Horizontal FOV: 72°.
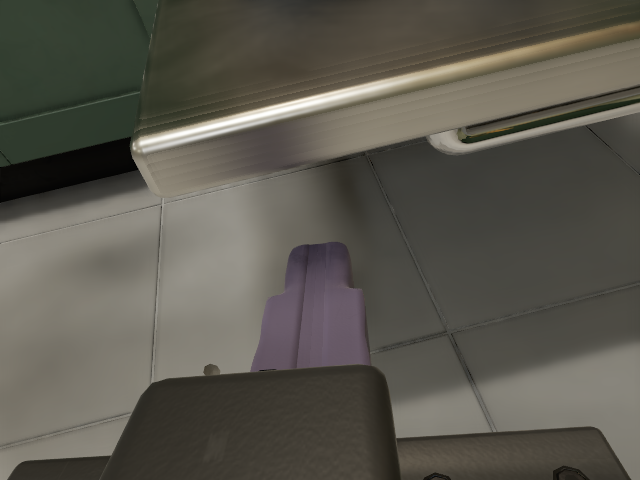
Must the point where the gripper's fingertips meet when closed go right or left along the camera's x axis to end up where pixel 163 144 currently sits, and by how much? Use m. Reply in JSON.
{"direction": "left", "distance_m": 0.044}

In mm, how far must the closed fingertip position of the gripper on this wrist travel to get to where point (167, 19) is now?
129

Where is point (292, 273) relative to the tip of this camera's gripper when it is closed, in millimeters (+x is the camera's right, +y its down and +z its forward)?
(-10, -3, -22)

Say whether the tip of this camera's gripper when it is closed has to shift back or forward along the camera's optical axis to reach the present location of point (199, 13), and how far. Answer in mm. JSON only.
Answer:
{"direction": "forward", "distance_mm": 29}

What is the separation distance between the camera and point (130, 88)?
52.7 cm

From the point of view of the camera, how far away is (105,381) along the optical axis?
18.00 inches

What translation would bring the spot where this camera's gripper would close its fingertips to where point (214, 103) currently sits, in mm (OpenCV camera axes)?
(-32, -53, -28)

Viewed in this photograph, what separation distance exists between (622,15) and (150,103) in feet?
0.470

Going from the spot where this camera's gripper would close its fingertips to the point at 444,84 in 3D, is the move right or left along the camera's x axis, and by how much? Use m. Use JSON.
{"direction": "right", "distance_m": 0.034}

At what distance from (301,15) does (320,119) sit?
67mm

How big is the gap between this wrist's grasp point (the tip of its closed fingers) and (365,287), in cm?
33.8

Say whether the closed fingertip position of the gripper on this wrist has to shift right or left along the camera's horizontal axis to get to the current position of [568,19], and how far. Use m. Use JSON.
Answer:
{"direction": "right", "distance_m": 0.074}

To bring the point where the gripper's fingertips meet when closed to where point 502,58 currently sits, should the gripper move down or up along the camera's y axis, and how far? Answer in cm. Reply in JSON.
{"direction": "up", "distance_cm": 6.5}

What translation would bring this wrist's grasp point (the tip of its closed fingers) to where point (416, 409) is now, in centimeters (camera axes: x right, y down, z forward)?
(8.5, 13.8, 23.7)

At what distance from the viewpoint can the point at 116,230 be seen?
0.609 meters

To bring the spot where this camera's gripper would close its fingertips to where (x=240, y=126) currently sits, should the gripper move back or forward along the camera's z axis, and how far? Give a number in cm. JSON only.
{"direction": "back", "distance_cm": 3.5}

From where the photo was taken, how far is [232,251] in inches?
21.78

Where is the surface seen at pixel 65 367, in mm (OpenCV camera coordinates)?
(-274, 137, 475)

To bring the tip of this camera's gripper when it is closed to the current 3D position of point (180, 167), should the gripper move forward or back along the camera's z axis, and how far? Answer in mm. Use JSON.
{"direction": "back", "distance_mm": 31}

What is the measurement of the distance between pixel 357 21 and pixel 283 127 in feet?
0.197
